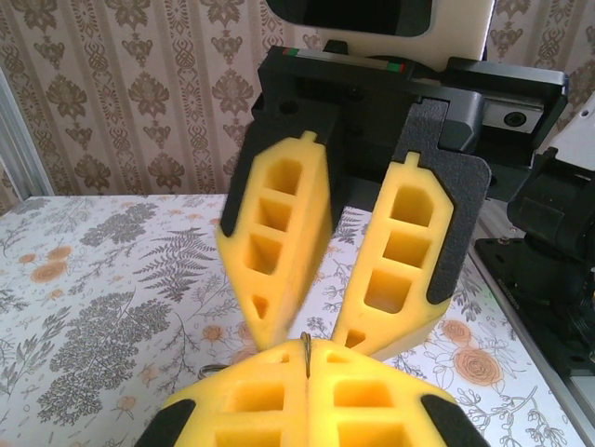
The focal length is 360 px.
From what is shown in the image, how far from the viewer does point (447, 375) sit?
313 millimetres

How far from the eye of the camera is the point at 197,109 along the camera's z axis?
0.61 meters

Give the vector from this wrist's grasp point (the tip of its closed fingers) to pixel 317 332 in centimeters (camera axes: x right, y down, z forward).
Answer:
(1.5, 7.3, 26.4)

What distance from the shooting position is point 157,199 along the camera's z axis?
0.62 metres

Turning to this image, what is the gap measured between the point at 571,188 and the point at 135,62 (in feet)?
1.99

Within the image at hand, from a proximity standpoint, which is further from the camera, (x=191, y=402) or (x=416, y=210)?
(x=416, y=210)

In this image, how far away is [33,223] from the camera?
0.56 metres

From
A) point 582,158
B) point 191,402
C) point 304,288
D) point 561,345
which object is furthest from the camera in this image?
point 561,345

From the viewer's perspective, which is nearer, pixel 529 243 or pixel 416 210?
pixel 416 210

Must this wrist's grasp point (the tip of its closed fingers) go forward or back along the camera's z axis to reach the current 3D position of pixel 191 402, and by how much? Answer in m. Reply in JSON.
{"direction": "back", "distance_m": 0.030}

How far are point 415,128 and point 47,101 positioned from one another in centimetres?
71.3

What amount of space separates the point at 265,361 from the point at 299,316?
12.12 inches

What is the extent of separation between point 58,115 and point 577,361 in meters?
0.80

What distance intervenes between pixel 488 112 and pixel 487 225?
1.510 ft

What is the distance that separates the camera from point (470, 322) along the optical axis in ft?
1.19

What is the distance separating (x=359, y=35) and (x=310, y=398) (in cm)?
10.4

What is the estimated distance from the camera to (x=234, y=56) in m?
0.56

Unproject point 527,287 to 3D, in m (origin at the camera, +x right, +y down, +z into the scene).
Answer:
(0.236, 0.065, 0.372)

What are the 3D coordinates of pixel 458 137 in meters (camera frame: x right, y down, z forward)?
(0.043, -0.023, 0.097)

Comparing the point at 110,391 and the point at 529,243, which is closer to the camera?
the point at 110,391

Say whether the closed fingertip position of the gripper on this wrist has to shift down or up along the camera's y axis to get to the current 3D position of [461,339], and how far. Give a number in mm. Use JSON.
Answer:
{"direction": "down", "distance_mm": 76}

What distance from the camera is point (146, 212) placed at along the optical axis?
57.9 cm

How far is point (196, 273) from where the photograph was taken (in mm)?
444

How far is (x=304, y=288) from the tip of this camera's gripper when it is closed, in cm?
2.9

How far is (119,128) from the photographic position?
63.1 cm

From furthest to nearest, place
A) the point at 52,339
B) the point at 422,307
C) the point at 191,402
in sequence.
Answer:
the point at 52,339 > the point at 422,307 > the point at 191,402

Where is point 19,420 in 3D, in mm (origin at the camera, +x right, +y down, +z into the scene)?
(-225, 157, 288)
